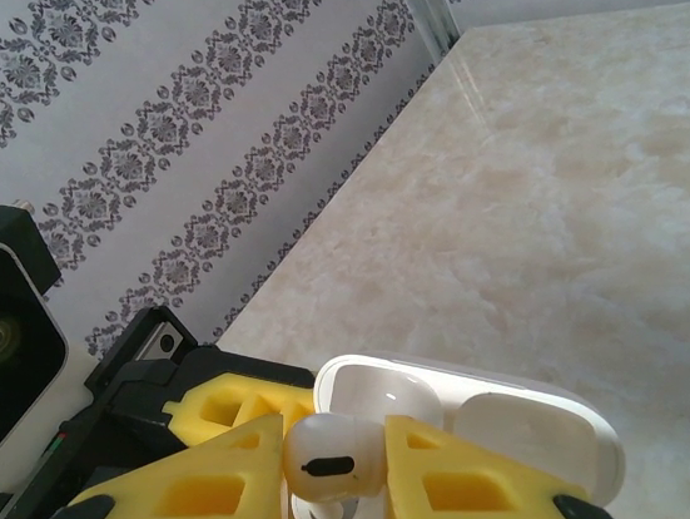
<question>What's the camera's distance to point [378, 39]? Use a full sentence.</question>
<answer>Seen from the camera, point [378, 39] lies at a depth of 73.1 cm.</answer>
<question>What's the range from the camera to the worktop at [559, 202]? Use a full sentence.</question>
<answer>From where the picture was taken, the worktop at [559, 202] is about 46.2 cm away.</answer>
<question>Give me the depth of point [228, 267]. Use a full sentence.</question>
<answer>Point [228, 267] has a depth from the camera of 67.5 cm.</answer>
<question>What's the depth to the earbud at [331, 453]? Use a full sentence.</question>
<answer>The range from the camera to the earbud at [331, 453] is 8.1 cm.</answer>
